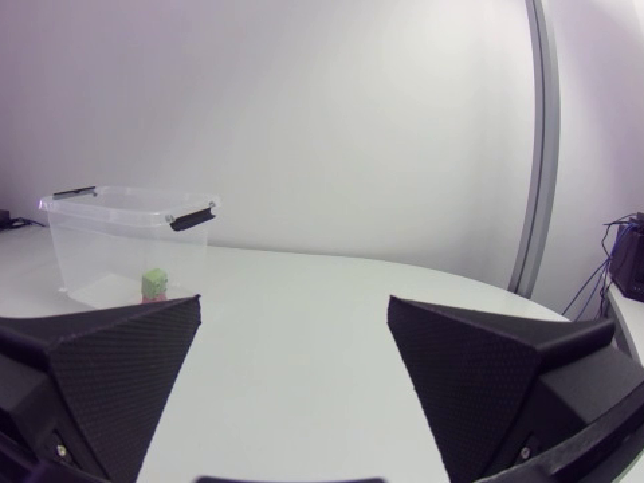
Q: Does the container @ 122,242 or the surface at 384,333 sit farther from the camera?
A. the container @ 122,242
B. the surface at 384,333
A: B
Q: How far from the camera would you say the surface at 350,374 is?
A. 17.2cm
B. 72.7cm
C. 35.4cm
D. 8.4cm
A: C
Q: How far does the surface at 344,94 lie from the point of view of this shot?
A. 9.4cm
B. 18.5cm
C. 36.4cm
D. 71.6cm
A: D
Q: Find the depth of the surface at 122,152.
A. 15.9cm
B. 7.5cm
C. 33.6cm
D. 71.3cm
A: D
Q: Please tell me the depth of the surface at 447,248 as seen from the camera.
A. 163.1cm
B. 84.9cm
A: B
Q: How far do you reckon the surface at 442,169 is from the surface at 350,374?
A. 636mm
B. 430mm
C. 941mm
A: A
